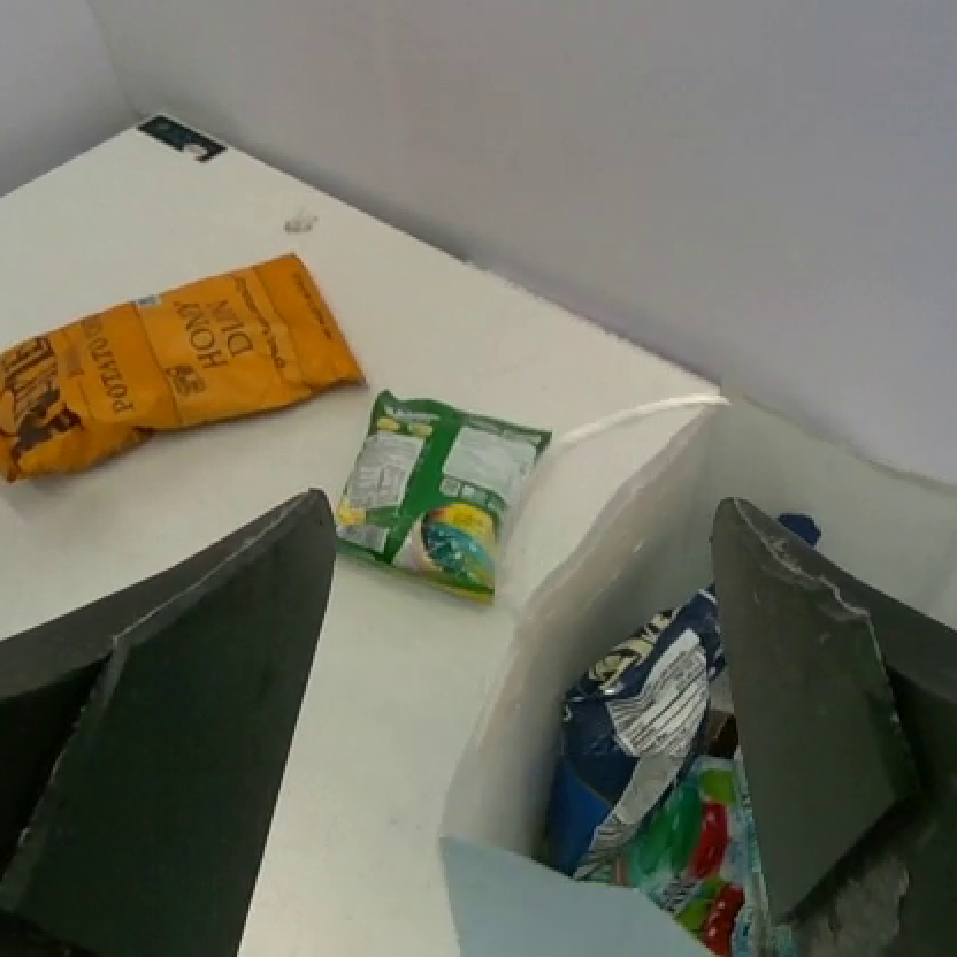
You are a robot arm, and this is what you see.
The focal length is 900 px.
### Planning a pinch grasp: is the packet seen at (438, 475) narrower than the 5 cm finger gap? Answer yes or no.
No.

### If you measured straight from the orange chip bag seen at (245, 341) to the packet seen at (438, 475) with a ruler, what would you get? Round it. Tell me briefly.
Around 20 cm, point to point.

